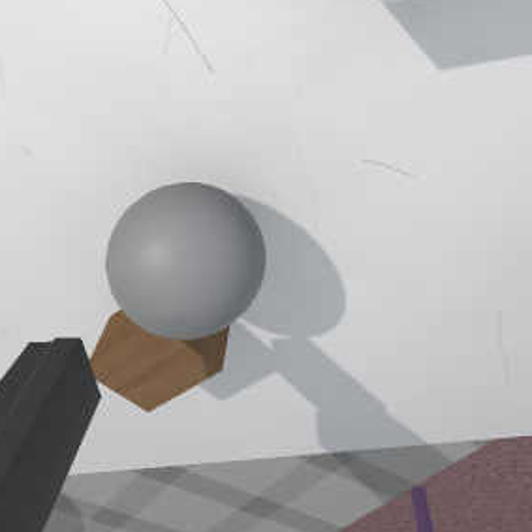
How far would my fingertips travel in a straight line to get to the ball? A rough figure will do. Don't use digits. Forty-two millimetres.
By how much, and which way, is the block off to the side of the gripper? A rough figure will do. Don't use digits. Fifty-five millimetres left.
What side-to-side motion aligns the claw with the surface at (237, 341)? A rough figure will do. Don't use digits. Thirty-four millimetres left.
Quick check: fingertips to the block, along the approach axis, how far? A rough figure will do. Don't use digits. Thirty-one millimetres.
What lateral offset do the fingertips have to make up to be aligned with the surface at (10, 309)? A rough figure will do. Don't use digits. One hundred ten millimetres left.
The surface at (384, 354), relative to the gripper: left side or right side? Right.
